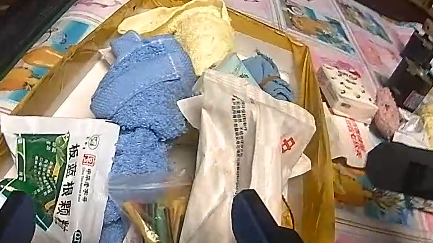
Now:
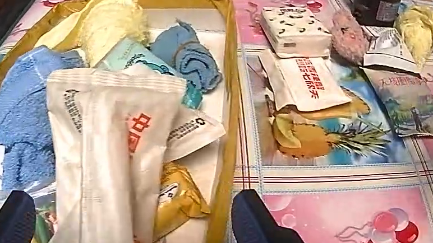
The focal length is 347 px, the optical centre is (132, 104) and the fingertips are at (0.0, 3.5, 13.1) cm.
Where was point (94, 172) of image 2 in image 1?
[262, 183]
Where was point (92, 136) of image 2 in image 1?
[263, 148]
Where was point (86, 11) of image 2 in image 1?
[179, 11]
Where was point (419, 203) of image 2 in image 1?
out of view
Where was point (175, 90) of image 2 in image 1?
[309, 124]
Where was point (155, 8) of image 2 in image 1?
[239, 31]
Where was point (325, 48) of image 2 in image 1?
[369, 117]
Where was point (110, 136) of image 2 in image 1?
[276, 152]
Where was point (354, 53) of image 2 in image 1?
[390, 128]
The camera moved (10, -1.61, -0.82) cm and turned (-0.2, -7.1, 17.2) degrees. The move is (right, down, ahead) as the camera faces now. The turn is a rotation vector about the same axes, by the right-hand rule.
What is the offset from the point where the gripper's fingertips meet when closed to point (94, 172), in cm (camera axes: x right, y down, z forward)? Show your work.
In image 1: (262, 183)
Lens distortion: large, but it mostly cancels out here
With the camera's turn undone = (262, 183) rotated by (0.2, 7.1, -17.2) degrees = (332, 135)
Disparity in x = 332 - 94 = 238 px
Pixels from centre = 332 - 132 = 200 px
Depth = (focal length × move right - pixels from centre × move ahead) / disparity = (347 × 10 - 200 × (-0.82)) / 238 = (3470 - (-164)) / 238 = 3634 / 238 = 15.3 cm
Right of the camera = (x - centre x) × depth / focal length = (94 - 132) × 15.3 / 347 = -1.7 cm
Down from the camera = (y - centre y) × depth / focal length = (172 - 104) × 15.3 / 347 = 3.0 cm
Offset = (right, down, depth) - fingertips = (-1.7, 3.0, 15.3) - (0.0, 3.5, 13.1) = (-1.7, -0.5, 2.2) cm
Between the fingers? no
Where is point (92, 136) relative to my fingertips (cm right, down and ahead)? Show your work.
In image 1: (263, 148)
Lens distortion: small
With the camera's turn undone = (263, 148) rotated by (0.2, 7.1, -17.2) degrees = (322, 100)
Disparity in x = 322 - 92 = 230 px
Pixels from centre = 322 - 132 = 190 px
Depth = (focal length × move right - pixels from centre × move ahead) / disparity = (347 × 10 - 190 × (-0.82)) / 230 = (3470 - (-155.8)) / 230 = 3625.8 / 230 = 15.8 cm
Right of the camera = (x - centre x) × depth / focal length = (92 - 132) × 15.8 / 347 = -1.8 cm
Down from the camera = (y - centre y) × depth / focal length = (136 - 104) × 15.8 / 347 = 1.5 cm
Offset = (right, down, depth) - fingertips = (-1.8, 1.5, 15.8) - (0.0, 3.5, 13.1) = (-1.8, -2.0, 2.7) cm
Between the fingers? no
